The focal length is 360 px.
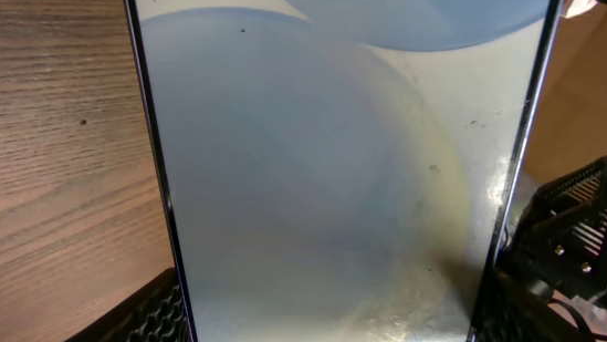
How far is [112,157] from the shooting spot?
0.685ft

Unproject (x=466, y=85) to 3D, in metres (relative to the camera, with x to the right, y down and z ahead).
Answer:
(0.031, -0.016, 0.066)

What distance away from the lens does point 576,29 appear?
0.619 m

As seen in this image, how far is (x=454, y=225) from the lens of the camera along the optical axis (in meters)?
0.078

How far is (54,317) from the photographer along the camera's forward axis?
10.29 inches

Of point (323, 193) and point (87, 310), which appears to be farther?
point (87, 310)

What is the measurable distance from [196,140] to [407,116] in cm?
4.2

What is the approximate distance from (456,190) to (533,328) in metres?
0.030

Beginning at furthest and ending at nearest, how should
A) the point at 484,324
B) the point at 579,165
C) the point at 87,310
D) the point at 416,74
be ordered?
the point at 579,165
the point at 87,310
the point at 484,324
the point at 416,74

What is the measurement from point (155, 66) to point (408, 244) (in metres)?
0.064

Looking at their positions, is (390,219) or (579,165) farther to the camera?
(579,165)

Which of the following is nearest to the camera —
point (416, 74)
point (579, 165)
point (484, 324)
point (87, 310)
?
point (416, 74)

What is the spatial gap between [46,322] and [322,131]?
0.944 ft

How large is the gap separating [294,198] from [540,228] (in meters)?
0.295

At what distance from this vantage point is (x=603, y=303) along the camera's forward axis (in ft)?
0.971

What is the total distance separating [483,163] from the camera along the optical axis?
72 millimetres

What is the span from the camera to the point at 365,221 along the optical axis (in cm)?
7.9

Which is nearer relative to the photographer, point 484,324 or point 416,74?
point 416,74

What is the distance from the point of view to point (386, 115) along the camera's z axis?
6.9cm

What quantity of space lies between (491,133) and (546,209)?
0.367m

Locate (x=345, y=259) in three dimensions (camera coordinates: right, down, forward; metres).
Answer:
(0.010, 0.021, 0.084)

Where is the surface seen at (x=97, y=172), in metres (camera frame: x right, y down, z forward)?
(-0.117, 0.001, 0.209)

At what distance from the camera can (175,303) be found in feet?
0.279
